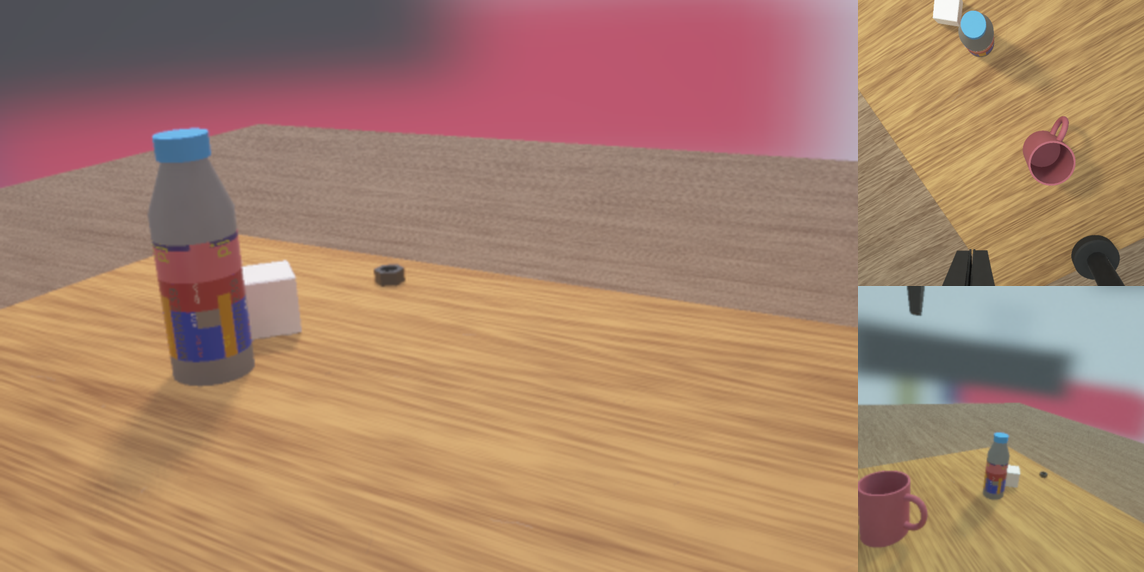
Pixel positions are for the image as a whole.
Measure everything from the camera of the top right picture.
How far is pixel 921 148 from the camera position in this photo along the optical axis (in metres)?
0.482

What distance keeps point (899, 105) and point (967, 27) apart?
22.3 cm

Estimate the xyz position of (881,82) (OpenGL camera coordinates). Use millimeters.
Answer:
(-212, 107, -454)

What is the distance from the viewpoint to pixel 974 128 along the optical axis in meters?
0.476

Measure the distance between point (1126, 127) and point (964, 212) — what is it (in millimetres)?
343

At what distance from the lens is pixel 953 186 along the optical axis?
0.501 metres

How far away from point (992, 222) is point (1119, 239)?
257 mm

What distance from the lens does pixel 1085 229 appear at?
0.526m

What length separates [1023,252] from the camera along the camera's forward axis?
0.535 metres

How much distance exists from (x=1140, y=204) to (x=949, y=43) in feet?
1.532

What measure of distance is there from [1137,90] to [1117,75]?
44 mm

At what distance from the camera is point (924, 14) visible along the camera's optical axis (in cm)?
43.2

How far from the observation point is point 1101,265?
47.8 centimetres

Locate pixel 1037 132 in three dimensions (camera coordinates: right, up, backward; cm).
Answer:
(6.4, 1.9, -47.1)

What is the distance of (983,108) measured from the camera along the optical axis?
0.469 meters

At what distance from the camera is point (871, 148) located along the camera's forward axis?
134.3cm

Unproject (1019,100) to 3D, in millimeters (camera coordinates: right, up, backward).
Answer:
(33, 76, -467)
